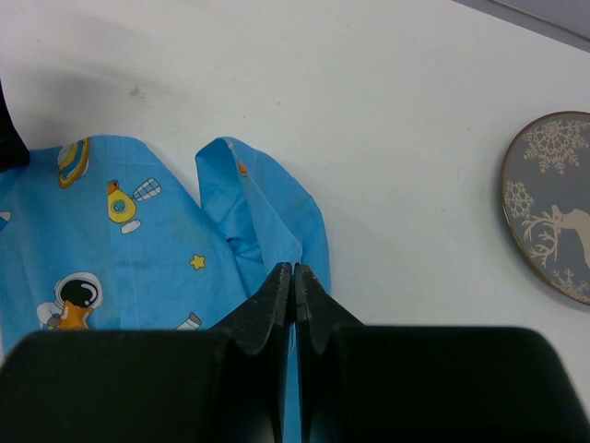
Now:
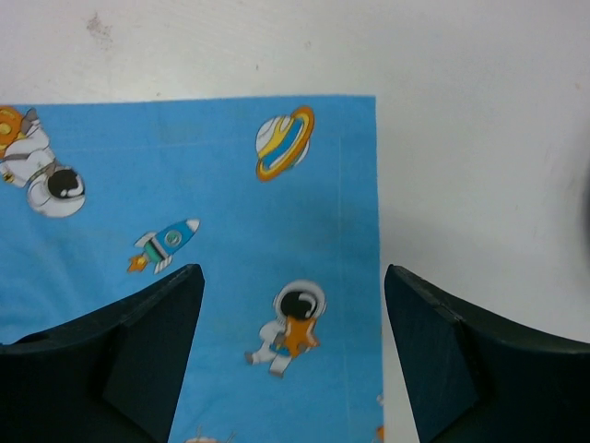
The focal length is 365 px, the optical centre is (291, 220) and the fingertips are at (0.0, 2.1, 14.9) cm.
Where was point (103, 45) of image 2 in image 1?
[140, 104]
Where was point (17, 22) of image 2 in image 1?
[85, 91]
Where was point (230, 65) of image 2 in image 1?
[225, 116]
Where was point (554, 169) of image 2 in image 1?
[466, 182]
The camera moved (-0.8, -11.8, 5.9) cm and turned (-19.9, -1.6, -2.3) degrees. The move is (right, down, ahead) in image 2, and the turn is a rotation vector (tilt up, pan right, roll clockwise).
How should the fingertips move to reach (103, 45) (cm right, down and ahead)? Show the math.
In image 1: (140, 104)
Lens distortion: small
With the camera's turn undone = (140, 104) rotated by (19.9, 1.6, 2.3) degrees = (131, -65)
Disparity in y = -65 - 45 = -110 px
Pixels from centre = -65 - 220 = -285 px
Depth = (focal length · move down - pixels from centre · move ahead) / disparity = (365 · (-11.8) - (-285) · 5.9) / (-110) = (-4307 - (-1681.5)) / (-110) = -2625.5 / (-110) = 23.9 cm
Right of the camera ≈ -12.5 cm
Down from the camera ≈ -11.6 cm
Offset = (right, down, depth) - fingertips = (-12.5, -11.6, 23.9) - (0.0, 2.1, 14.9) = (-12.5, -13.7, 9.0) cm
Would closing now pinch that exact spot? no
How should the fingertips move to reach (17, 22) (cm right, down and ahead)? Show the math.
In image 1: (85, 91)
Lens distortion: small
With the camera's turn undone = (85, 91) rotated by (19.9, 1.6, 2.3) degrees = (64, -86)
Disparity in y = -86 - 22 = -108 px
Pixels from centre = -86 - 220 = -306 px
Depth = (focal length · move down - pixels from centre · move ahead) / disparity = (365 · (-11.8) - (-306) · 5.9) / (-108) = (-4307 - (-1805.4)) / (-108) = -2501.6 / (-108) = 23.2 cm
Right of the camera ≈ -17.8 cm
Down from the camera ≈ -12.8 cm
Offset = (right, down, depth) - fingertips = (-17.8, -12.8, 23.2) - (0.0, 2.1, 14.9) = (-17.8, -14.9, 8.3) cm
Would closing now pinch that exact spot? no
